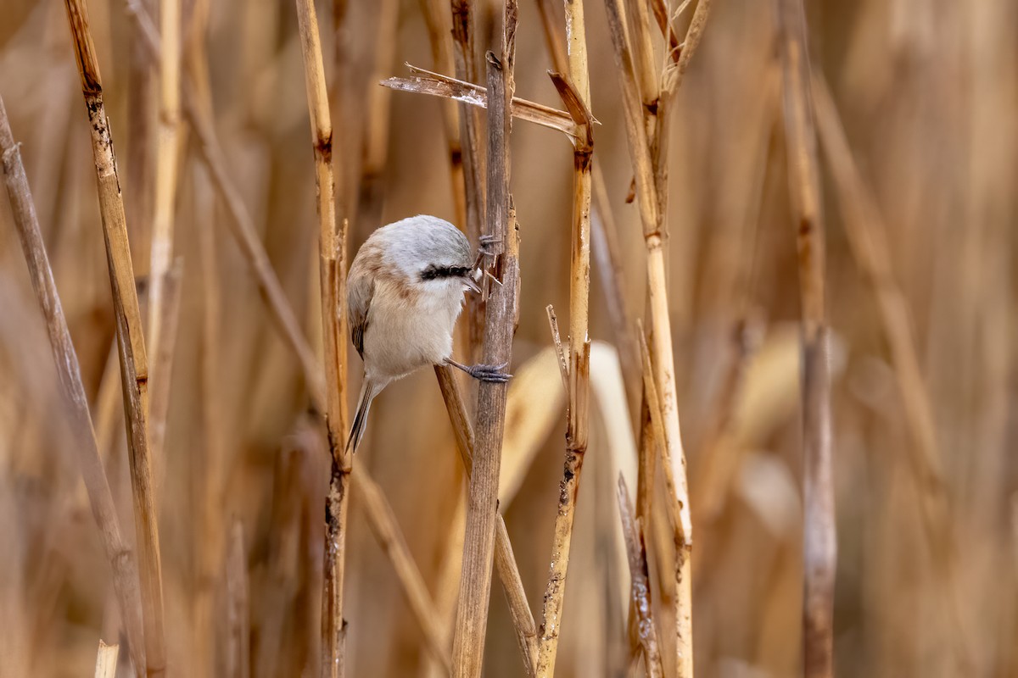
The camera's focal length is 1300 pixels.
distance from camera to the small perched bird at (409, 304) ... 50.3 cm.
